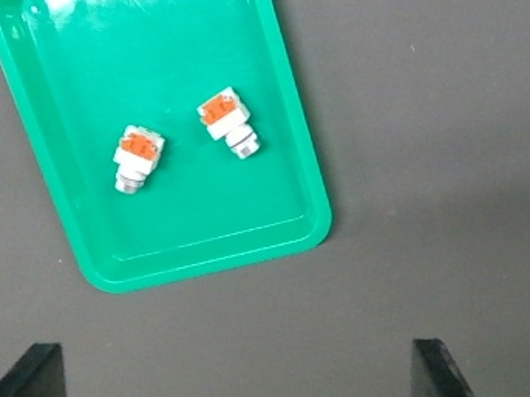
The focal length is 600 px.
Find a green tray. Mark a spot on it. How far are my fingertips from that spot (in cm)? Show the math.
Where the fingertips would meet: at (240, 381), depth ≈ 16.4 cm
Green tray: at (121, 28), depth ≈ 57.5 cm
Forward = object depth − fingertip depth = 57.5 − 16.4 = 41.1 cm
Right of the fingertips ≈ -14.1 cm
Down from the fingertips ≈ -18.4 cm
Total distance = √(forward² + right² + down²) = √(41.1² + (-14.1)² + (-18.4)²) = 47.2 cm
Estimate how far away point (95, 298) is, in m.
0.652
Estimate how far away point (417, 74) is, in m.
0.559
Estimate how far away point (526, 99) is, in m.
0.555
